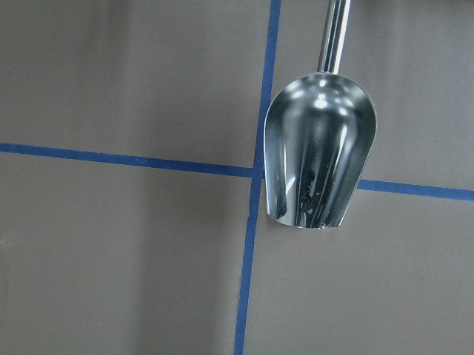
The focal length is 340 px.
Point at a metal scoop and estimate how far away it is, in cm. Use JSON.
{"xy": [321, 120], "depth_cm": 30.8}
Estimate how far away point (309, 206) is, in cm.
32.7
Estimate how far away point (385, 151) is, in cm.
33.8
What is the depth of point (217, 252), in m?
0.36
